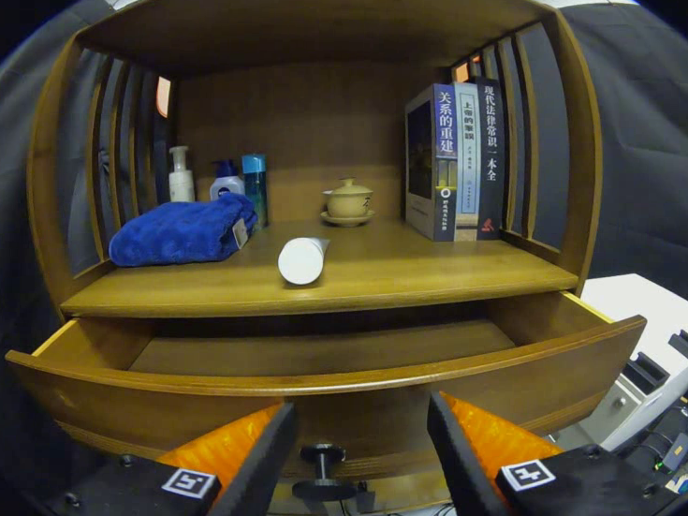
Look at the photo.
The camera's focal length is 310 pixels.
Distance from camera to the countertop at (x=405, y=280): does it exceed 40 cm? nope
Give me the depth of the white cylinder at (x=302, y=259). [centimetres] 25.4 cm
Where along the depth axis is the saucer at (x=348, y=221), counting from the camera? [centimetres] 50.3 cm
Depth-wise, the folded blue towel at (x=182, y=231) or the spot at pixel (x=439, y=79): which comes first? the folded blue towel at (x=182, y=231)
